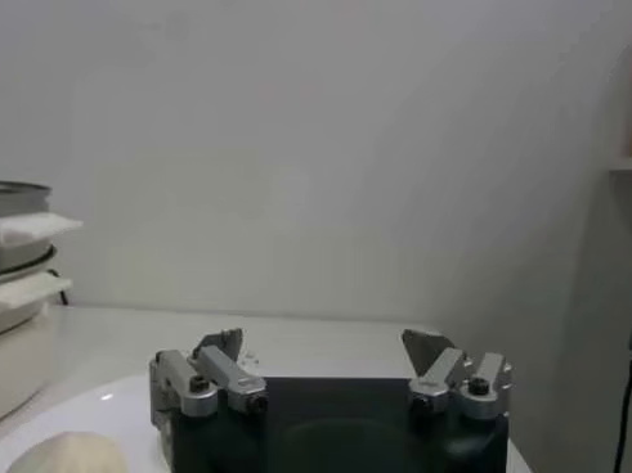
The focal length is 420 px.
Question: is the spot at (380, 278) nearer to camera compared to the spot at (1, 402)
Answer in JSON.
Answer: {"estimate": false}

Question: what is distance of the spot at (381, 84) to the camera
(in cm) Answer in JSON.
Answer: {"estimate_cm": 63.3}

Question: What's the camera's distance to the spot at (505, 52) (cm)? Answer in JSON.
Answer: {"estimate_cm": 62.7}

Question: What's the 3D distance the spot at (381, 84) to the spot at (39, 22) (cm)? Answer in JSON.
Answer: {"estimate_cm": 54.4}

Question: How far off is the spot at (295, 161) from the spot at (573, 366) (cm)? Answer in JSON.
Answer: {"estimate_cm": 57.0}

